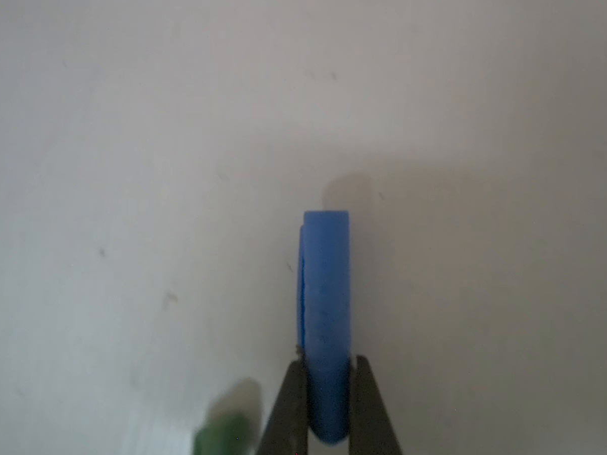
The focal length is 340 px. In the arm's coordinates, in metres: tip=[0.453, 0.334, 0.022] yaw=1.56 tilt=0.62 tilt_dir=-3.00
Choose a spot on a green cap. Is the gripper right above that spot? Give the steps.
Green cap: at (220, 447)
Going straight down, the gripper lands at: (322, 378)
Offset right in the image ≈ -0.029 m
Offset up in the image ≈ -0.019 m
Image right, in the arm's axes = (cos(yaw), sin(yaw)) = (cos(1.56), sin(1.56)) = (0.011, 1.000)
Image up, in the arm's axes = (-sin(yaw), cos(yaw)) = (-1.000, 0.011)
Move = offset right · image right + offset up · image up = -0.029 · (0.011, 1.000) + (-0.019) · (-1.000, 0.011) = (0.019, -0.029) m
New position = tip + move = (0.453, 0.334) + (0.019, -0.029) = (0.472, 0.305) m
Distance to move = √(0.019² + (-0.029)²) = 0.035 m
Lined up (within 0.02 m)? 0.035 ≥ 0.02, so no
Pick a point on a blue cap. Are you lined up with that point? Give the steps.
Blue cap: at (325, 301)
Going straight down, the gripper lands at: (322, 378)
Offset right in the image ≈ 0.003 m
Offset up in the image ≈ 0.022 m
Image right, in the arm's axes = (cos(yaw), sin(yaw)) = (cos(1.56), sin(1.56)) = (0.011, 1.000)
Image up, in the arm's axes = (-sin(yaw), cos(yaw)) = (-1.000, 0.011)
Move = offset right · image right + offset up · image up = 0.003 · (0.011, 1.000) + 0.022 · (-1.000, 0.011) = (-0.022, 0.003) m
New position = tip + move = (0.453, 0.334) + (-0.022, 0.003) = (0.431, 0.337) m
Distance to move = √((-0.022)² + 0.003²) = 0.022 m
Lined up (within 0.02 m)? 0.022 ≥ 0.02, so no
